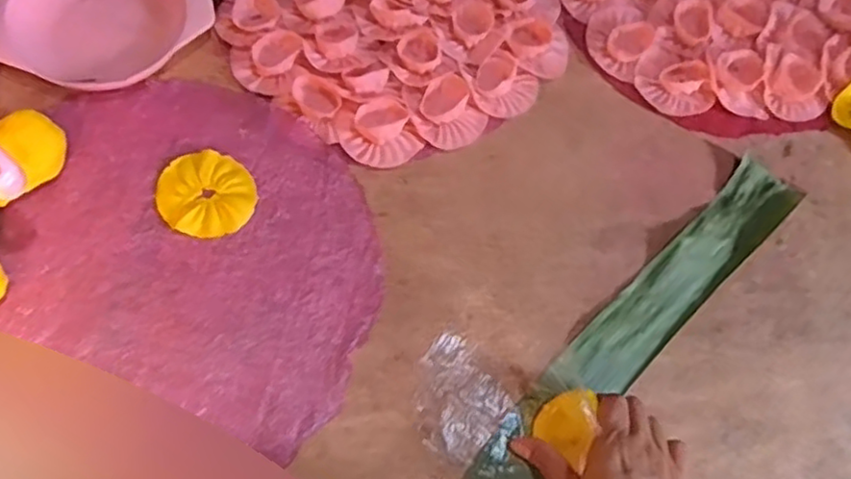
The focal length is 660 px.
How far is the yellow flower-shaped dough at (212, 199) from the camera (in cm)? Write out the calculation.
Endpoints: (154, 193), (258, 193)
True size: about 8.6 cm
Size in the image = 258 - 154 = 104 px
Distance = focal length * true size / size in the image = 660 * 8.6 / 104 = 54.6 cm
